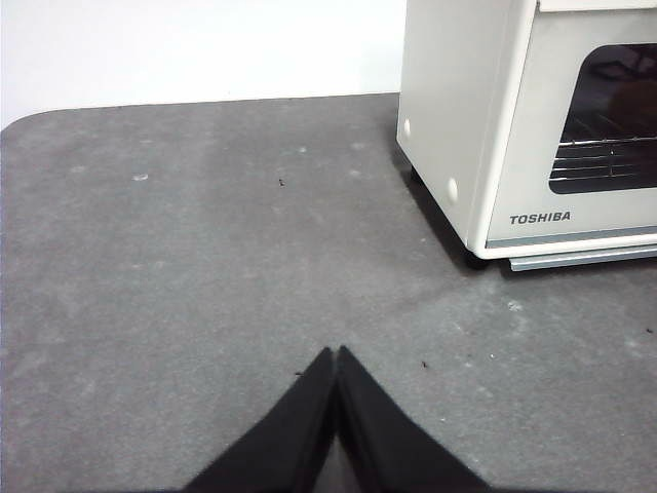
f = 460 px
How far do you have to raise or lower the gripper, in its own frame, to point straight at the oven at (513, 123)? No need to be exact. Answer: Move the gripper 4 cm up.
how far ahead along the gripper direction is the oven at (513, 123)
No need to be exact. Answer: 17 cm along the approach axis.
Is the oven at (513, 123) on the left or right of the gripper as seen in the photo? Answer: Pretty sure it's right.
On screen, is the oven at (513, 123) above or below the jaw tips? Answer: The oven at (513, 123) appears above the jaw tips in the picture.
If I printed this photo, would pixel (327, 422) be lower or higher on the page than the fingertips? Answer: Pixel (327, 422) is lower in the photo.
